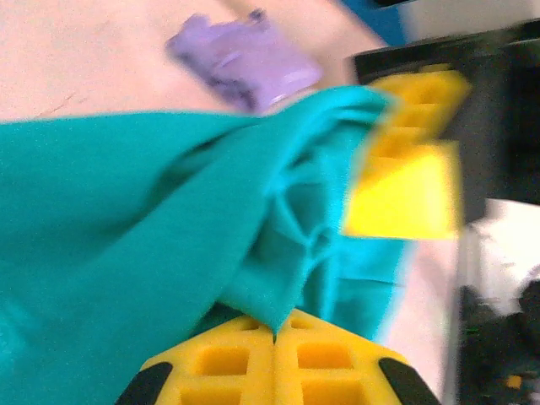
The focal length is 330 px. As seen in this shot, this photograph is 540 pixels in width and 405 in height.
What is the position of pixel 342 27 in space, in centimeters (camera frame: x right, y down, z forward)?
(13.1, -31.9, 60.2)

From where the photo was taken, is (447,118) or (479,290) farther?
(479,290)

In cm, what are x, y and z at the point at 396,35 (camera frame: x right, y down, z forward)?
(21.9, -28.7, 56.9)

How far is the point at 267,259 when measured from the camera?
0.090 meters

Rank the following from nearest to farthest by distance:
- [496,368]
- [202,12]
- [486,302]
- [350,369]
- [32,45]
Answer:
1. [350,369]
2. [32,45]
3. [496,368]
4. [486,302]
5. [202,12]

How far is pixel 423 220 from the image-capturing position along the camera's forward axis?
0.339 ft

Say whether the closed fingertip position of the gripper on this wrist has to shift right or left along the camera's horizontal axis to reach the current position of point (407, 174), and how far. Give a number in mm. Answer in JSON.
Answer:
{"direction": "right", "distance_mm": 39}

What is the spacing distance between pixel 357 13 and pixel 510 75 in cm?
54.8

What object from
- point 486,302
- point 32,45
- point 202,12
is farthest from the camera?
point 202,12

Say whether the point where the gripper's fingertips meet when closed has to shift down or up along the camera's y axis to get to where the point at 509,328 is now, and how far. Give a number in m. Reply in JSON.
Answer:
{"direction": "down", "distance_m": 0.113}

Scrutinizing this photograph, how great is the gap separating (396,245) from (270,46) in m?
0.463

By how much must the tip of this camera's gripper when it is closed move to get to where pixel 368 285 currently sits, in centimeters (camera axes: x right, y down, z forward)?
(3.5, -0.4, 3.1)

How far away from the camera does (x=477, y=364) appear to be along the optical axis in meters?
0.400

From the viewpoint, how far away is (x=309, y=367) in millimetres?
72

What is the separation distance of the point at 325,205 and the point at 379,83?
0.237 ft

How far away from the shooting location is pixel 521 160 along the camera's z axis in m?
0.128

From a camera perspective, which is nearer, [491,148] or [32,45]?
[491,148]

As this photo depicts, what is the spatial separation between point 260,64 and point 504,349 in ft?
1.519

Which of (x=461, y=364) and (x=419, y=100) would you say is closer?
(x=419, y=100)

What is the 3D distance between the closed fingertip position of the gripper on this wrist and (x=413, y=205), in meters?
0.055

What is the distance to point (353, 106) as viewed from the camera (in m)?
0.110

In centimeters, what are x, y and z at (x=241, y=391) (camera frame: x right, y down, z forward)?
(-0.5, 3.3, 5.8)

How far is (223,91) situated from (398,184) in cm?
39.3

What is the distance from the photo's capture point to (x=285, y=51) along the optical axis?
0.542 m

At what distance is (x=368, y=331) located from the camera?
0.396 feet

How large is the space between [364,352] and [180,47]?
1.494ft

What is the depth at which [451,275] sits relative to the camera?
50.4 cm
